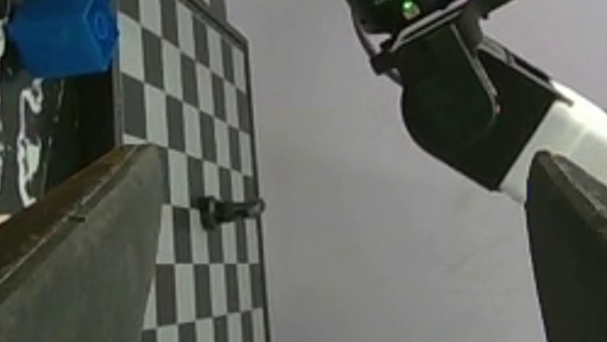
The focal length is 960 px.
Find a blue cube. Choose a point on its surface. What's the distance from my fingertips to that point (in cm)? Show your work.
Where the fingertips would meet: at (340, 173), depth ≈ 14.9 cm
Blue cube: at (64, 25), depth ≈ 44.7 cm
Ahead = object depth − fingertip depth = 44.7 − 14.9 = 29.8 cm
Right of the fingertips ≈ -13.3 cm
Down from the fingertips ≈ -3.3 cm
Distance = √(ahead² + right² + down²) = √(29.8² + (-13.3)² + (-3.3)²) = 32.8 cm
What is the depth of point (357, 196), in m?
0.85
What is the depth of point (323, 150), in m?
0.86
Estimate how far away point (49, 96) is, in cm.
49.1
